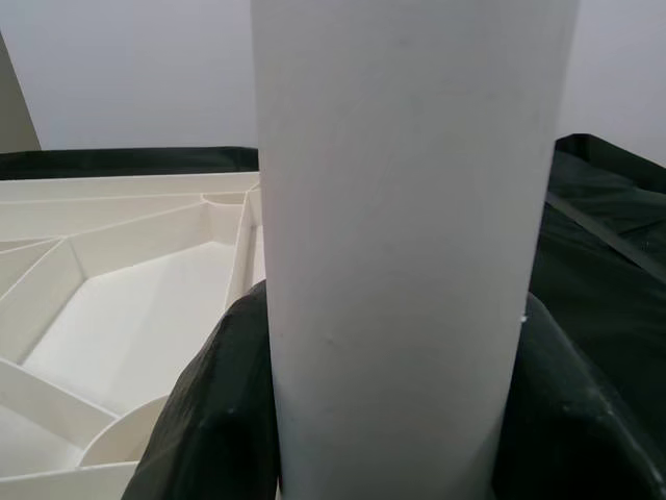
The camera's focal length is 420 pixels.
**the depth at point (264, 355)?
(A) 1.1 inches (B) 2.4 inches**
B

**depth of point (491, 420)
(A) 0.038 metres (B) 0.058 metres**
B

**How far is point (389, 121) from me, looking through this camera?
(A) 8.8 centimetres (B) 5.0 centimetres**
B

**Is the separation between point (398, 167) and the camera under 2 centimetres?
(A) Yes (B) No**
B

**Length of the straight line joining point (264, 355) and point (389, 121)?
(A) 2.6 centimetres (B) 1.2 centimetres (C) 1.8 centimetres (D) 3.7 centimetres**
D

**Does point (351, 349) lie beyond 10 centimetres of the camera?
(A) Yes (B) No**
B

